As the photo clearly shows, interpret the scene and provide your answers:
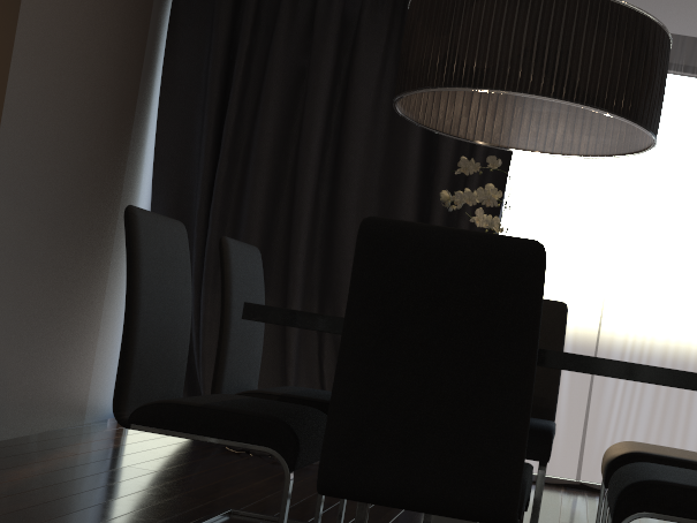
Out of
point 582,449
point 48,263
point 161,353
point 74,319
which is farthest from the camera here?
point 582,449

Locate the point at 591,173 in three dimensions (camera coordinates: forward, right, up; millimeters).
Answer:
(5691, 1384, 506)

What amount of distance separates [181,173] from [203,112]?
363mm

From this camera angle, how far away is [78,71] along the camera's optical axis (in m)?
4.86

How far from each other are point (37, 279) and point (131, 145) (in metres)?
1.13

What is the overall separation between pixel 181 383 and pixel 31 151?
1909 mm

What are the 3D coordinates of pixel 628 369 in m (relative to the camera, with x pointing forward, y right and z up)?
(2.16, 0.61, -0.24)

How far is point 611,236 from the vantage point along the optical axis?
5.62m

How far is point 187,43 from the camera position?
5.90m

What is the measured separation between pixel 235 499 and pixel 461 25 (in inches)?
82.9

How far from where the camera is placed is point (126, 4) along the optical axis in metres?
5.27

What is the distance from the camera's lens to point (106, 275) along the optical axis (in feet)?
18.1

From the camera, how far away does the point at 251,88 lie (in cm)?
581

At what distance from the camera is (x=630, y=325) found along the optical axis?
18.1 ft

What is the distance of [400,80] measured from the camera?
2973 millimetres

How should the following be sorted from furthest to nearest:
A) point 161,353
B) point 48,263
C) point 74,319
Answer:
point 74,319 → point 48,263 → point 161,353

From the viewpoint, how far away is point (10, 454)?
4308 millimetres

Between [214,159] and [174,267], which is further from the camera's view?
[214,159]

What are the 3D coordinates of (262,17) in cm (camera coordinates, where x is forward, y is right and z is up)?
(584, -46, 135)

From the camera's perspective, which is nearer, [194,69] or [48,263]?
[48,263]

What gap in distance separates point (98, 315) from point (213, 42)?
161 cm

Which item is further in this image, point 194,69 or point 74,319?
point 194,69

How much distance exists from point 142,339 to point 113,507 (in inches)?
42.2
